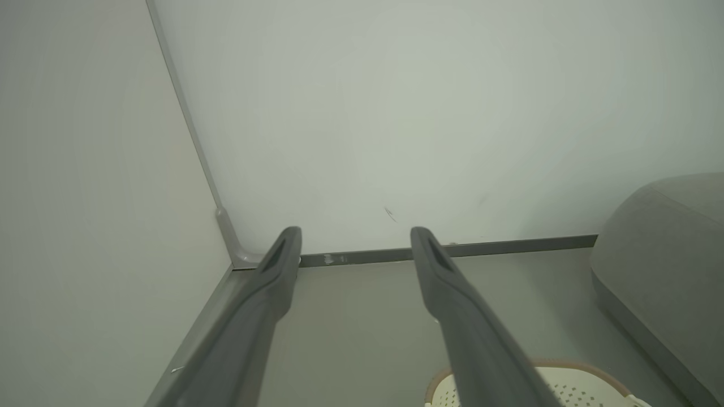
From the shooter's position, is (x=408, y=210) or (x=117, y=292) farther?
(x=408, y=210)

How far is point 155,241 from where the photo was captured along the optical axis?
529 millimetres

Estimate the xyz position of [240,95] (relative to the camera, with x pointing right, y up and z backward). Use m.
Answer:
(-0.284, 0.239, -0.646)

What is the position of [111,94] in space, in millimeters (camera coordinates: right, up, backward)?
(-429, 177, -453)

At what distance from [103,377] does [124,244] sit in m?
0.207

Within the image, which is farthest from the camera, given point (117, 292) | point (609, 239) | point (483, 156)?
point (483, 156)

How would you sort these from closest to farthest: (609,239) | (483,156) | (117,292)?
(117,292)
(609,239)
(483,156)

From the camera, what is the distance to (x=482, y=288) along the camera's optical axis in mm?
747

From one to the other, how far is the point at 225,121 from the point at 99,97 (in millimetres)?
260

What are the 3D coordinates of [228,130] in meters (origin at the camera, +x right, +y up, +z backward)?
(-0.330, 0.165, -0.682)

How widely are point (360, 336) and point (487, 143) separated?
572 millimetres

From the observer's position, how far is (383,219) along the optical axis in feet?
2.656

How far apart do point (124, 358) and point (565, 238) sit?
1.121 metres

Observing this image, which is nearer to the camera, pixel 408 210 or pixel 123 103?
pixel 123 103

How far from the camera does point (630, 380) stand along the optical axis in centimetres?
50.4

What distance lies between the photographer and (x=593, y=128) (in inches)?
26.90

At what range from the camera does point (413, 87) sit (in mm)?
643

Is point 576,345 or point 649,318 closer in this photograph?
point 649,318

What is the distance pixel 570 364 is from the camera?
0.394 metres

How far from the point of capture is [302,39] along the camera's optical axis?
23.41 inches

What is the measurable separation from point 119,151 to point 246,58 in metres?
0.321

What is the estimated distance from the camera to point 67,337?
0.353m

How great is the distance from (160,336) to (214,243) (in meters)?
0.253
